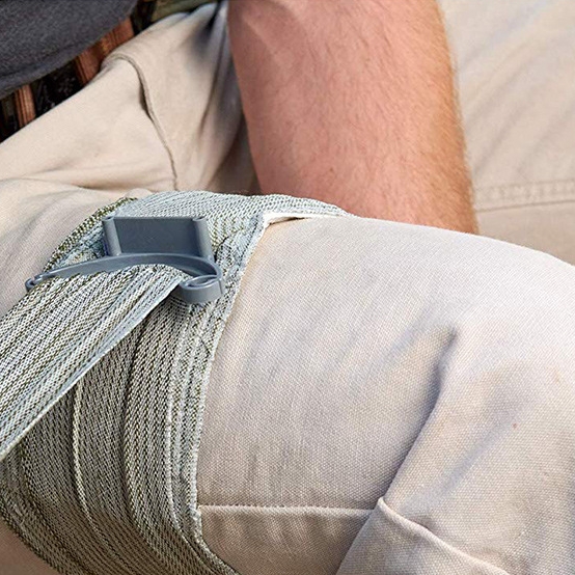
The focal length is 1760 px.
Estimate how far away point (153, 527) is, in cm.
78.4
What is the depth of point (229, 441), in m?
0.765
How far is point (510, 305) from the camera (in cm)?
74.1
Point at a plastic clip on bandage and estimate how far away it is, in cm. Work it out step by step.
Location: (155, 249)
Opposite edges: (28, 280), (213, 257)
Apparent size = √((213 − 28)² + (280 − 257)²) = 186 px
Actual size ≈ 8.5 cm
Depth = focal length × actual size ÷ apparent size = 1760 × 8.5 ÷ 186 = 80.4 cm
